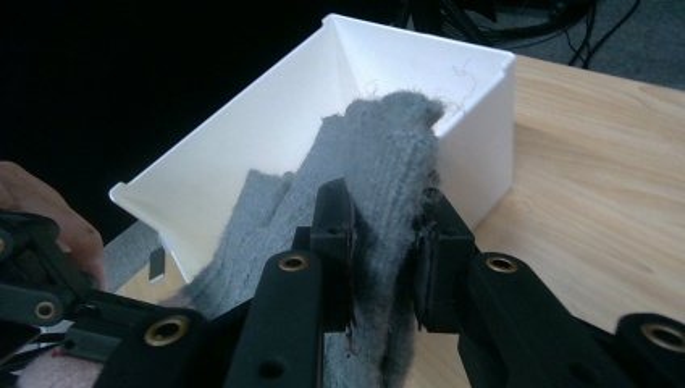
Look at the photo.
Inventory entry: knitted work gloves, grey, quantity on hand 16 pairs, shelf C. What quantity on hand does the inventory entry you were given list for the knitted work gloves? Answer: 16 pairs
Which object lies further away from the lens, the bin seen at (277,131) or the surface at (574,37)? Answer in a sentence. Answer: In terms of distance to the camera, between the bin seen at (277,131) and the surface at (574,37) the larger belongs to the surface at (574,37).
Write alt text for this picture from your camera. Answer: A black robotic gripper pinches a grey knitted item beside an open white box on a wooden table.
Check whether the distance from the camera to the surface at (621,112) exceeds 50 centimetres. True or false? Answer: False
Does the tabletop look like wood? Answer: Yes, it has a light wood grain.
hey which is further back, the surface at (55,112) or the surface at (682,212)
Answer in a sentence. Answer: Of the surface at (55,112) and the surface at (682,212), the one sitting further away is the surface at (55,112).
In three-dimensional space, how far apart are the surface at (682,212) and the bin seen at (277,131)? (Unit: centimetres) Answer in a sentence. Answer: From the surface at (682,212) to the bin seen at (277,131) it is 37.1 centimetres.
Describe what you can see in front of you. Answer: A black two-fingered gripper is holding a grey knitted fabric item in front of an open white container on a light wooden table. Part of a person's hand is visible at the left edge, next to some black mechanical parts. The background is dark, with some black cables and a grey floor at the top right.
